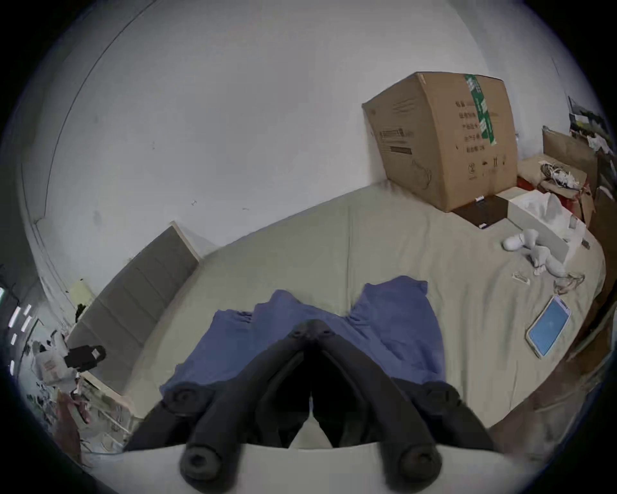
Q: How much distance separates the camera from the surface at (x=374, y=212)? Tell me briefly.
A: 76.1 cm, roughly.
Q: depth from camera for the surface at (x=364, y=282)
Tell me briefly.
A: Roughly 47.4 cm from the viewpoint.
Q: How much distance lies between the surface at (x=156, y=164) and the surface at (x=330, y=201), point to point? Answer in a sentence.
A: They're about 127.9 cm apart.
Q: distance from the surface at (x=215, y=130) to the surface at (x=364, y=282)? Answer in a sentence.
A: I'd say 114.6 cm.
